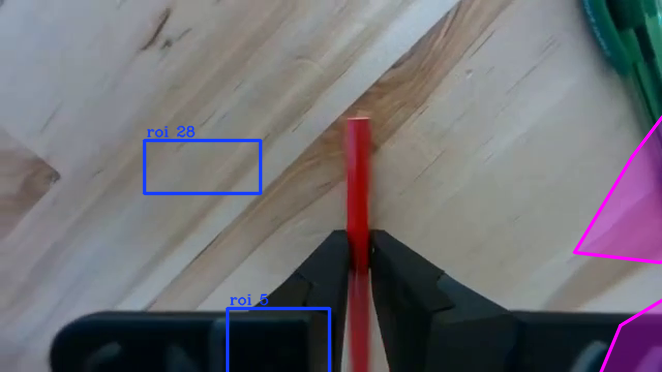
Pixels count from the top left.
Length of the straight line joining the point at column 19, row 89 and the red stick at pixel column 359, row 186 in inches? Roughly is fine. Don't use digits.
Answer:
four inches
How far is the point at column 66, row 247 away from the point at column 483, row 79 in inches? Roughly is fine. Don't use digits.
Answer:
five inches
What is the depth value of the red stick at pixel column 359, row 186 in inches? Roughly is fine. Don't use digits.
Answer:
four inches
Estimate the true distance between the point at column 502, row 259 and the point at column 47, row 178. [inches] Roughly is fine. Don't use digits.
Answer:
five inches
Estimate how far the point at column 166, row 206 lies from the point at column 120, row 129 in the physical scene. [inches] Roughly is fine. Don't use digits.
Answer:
one inch
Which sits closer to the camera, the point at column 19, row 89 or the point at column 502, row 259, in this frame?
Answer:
the point at column 19, row 89
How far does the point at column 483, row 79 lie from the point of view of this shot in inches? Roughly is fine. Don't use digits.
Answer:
four inches
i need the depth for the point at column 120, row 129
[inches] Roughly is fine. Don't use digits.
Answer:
four inches
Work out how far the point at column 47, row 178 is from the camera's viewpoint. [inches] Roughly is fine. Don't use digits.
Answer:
four inches
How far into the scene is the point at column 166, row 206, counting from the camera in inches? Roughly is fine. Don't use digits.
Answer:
four inches
